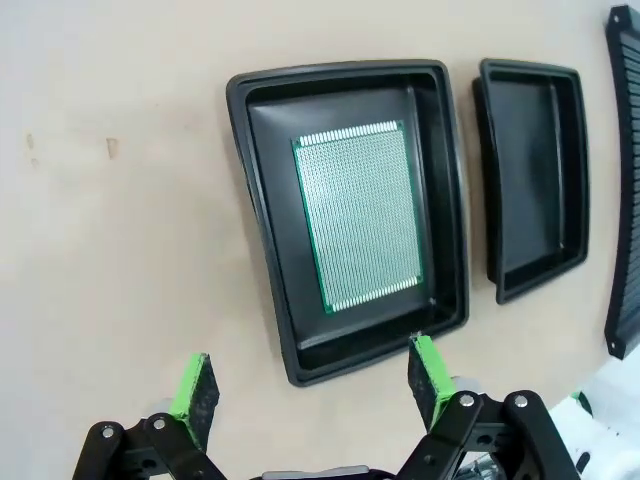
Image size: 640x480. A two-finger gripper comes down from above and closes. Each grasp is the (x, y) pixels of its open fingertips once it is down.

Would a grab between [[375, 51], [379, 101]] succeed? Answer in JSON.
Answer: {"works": true}

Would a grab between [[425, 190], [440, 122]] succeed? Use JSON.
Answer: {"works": false, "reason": "too_narrow"}

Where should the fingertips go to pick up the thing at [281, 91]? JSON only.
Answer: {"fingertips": [[331, 59], [339, 102]]}

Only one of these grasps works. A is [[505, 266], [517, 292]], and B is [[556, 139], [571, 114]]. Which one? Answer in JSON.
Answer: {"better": "B", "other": "off_balance"}

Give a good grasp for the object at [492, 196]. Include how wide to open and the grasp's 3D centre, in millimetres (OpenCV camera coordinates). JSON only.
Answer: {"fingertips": [[452, 177], [507, 176]], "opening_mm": 59, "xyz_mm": [124, -52, 252]}

